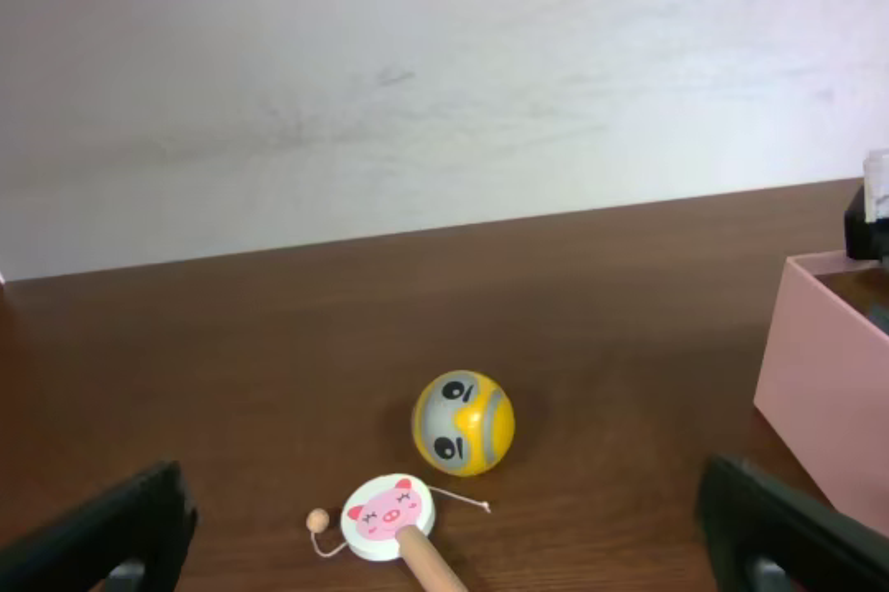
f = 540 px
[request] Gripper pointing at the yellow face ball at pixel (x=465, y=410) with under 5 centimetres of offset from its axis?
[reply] No
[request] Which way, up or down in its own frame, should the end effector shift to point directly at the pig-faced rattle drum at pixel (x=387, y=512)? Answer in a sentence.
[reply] In the gripper frame, pointing straight at the pig-faced rattle drum at pixel (x=387, y=512) requires the gripper to move down.
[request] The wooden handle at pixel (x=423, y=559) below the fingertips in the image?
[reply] Yes.
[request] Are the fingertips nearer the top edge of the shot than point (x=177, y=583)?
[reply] Yes.
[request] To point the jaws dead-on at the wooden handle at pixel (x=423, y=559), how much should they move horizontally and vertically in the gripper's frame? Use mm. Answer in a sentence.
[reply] Aligning the claw with the wooden handle at pixel (x=423, y=559) in the gripper frame takes 12 millimetres left and 153 millimetres down.
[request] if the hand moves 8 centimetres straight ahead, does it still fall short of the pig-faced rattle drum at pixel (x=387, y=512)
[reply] Yes
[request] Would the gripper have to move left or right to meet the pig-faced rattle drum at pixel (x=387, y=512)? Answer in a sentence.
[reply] The pig-faced rattle drum at pixel (x=387, y=512) is positioned to the gripper's left.
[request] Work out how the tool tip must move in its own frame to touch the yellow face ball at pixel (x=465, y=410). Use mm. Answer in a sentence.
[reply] The TCP reaches the yellow face ball at pixel (x=465, y=410) after a tool-frame translation of 8 millimetres right, 105 millimetres down and 156 millimetres forward.
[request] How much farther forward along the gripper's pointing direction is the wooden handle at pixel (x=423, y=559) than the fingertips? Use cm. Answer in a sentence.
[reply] Along where the gripper points, the separation between its tips and the wooden handle at pixel (x=423, y=559) is 10.3 centimetres.
